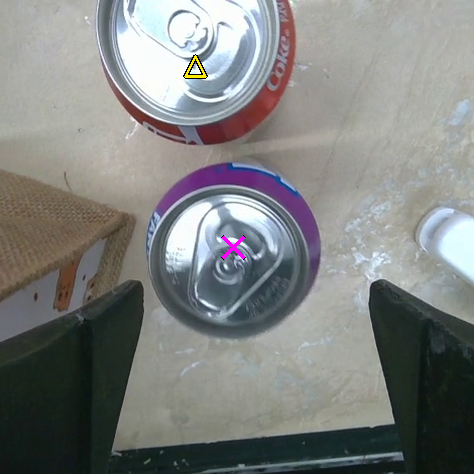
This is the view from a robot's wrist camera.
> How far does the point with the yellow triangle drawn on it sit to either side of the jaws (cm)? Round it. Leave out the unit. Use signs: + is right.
-2
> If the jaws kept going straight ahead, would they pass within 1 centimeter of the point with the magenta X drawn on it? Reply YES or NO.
NO
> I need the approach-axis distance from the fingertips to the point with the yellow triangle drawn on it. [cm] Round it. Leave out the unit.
3
